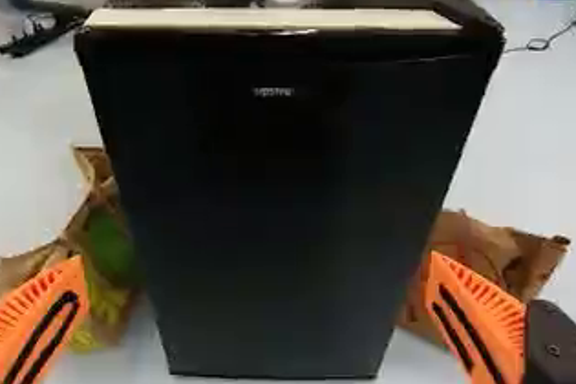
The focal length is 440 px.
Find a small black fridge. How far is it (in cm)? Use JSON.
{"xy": [288, 90], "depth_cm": 49.7}
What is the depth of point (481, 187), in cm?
141.5
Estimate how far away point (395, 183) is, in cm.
58.2
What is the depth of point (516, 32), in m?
2.320
